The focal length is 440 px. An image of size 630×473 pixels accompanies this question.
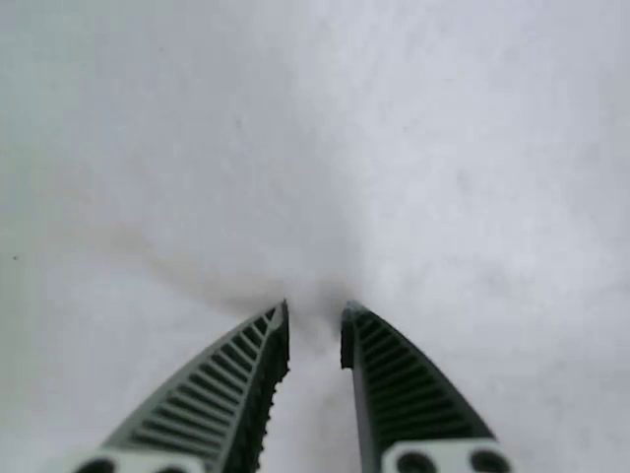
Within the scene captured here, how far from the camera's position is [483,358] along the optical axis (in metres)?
0.137

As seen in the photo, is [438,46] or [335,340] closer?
[438,46]

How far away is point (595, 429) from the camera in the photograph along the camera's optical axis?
0.145 meters

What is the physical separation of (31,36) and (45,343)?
8.5cm

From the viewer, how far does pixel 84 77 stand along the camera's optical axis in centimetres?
10.9

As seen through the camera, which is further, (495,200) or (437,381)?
(495,200)

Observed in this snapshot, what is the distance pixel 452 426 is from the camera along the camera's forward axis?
0.271 ft

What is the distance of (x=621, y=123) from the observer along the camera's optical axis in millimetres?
113

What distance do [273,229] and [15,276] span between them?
0.074 m

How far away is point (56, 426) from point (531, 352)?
15.0 cm

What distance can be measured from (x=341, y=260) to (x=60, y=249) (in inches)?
3.06

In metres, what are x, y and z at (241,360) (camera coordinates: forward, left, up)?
(0.102, 0.017, -0.028)

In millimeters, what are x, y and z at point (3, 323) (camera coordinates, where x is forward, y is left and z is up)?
(131, 91, -25)

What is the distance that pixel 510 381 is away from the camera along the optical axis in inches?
5.48

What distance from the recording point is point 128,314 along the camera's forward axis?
13.0cm

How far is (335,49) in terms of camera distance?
10.6 cm

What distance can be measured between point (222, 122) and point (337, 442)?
107mm

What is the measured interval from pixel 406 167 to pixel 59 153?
8.9cm

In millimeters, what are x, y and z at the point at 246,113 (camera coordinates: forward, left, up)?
(111, 17, 31)

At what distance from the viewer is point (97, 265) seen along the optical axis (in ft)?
0.408

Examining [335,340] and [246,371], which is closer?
[246,371]
